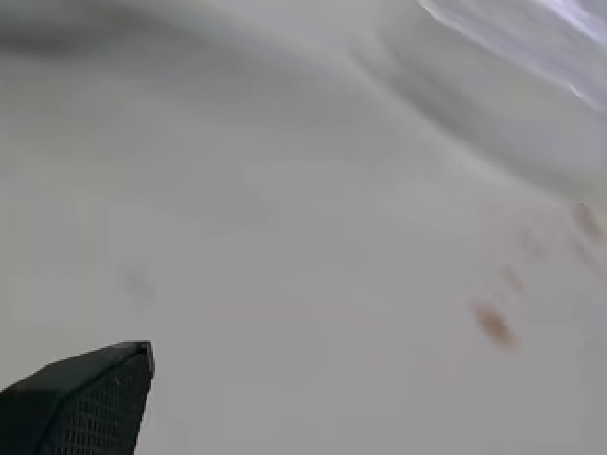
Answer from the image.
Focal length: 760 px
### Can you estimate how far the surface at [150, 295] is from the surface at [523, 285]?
Estimated: 117 mm.

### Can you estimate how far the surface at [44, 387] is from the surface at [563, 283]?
Estimated: 199 mm.

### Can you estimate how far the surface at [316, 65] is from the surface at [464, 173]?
Estimated: 72 mm.

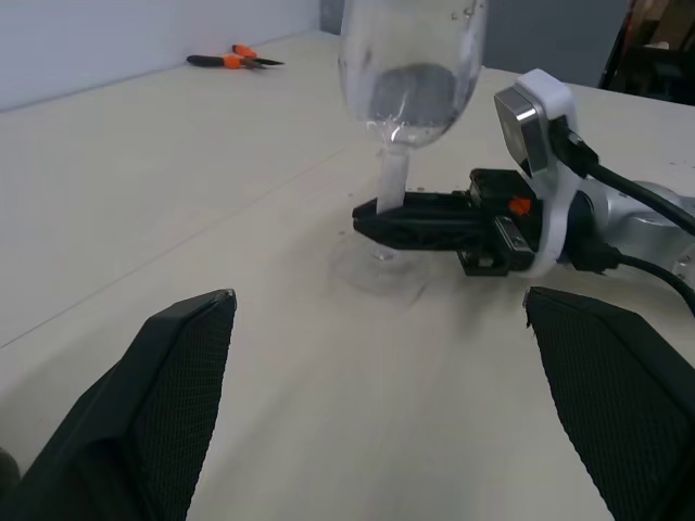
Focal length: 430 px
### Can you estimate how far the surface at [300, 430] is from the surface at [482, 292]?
Estimated: 158 mm.

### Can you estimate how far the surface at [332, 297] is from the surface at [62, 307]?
Estimated: 181 mm.

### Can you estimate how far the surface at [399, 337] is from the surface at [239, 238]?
Estimated: 155 mm.

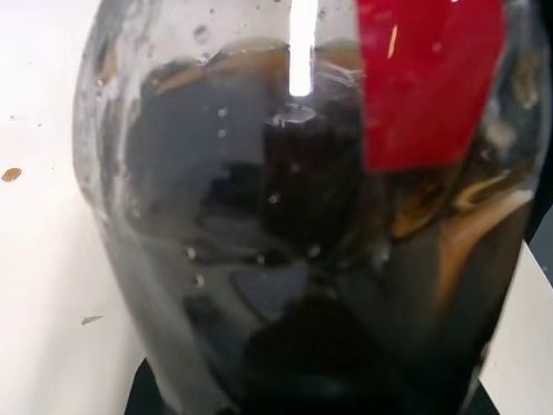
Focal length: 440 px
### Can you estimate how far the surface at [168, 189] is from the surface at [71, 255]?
Estimated: 84 mm.

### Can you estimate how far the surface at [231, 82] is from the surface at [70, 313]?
Estimated: 97 mm.

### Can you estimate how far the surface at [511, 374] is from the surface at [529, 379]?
Estimated: 5 mm.

